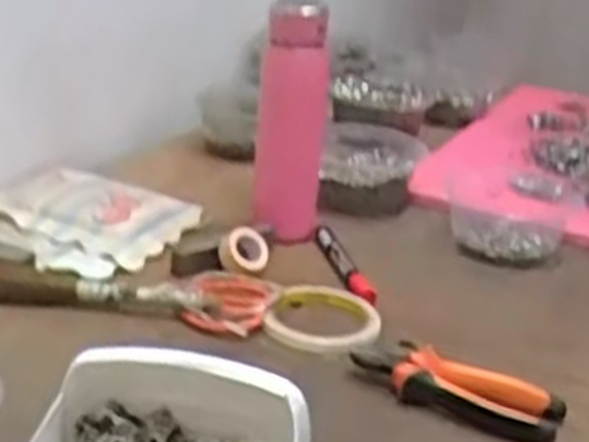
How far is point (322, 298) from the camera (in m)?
0.834
